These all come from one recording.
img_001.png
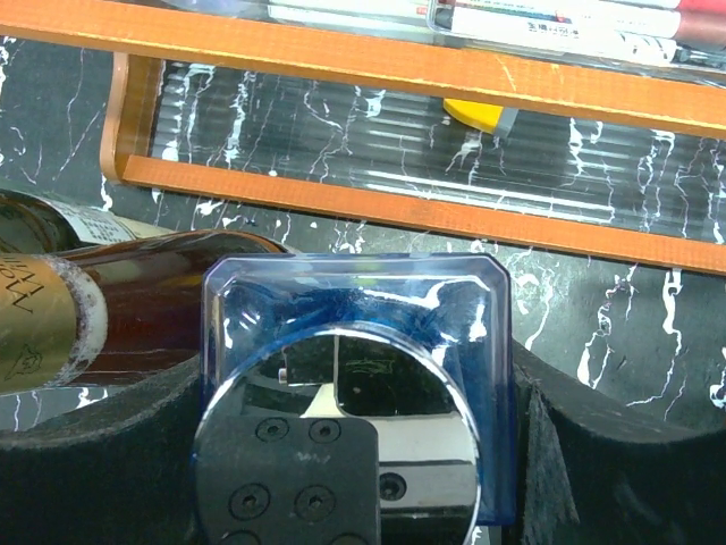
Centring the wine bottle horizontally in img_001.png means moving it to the right.
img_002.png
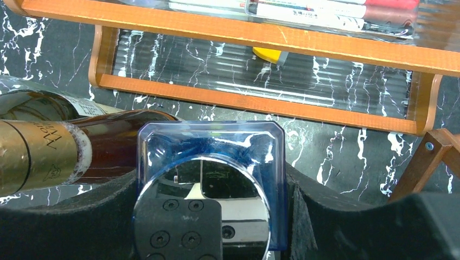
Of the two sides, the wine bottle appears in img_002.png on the left.
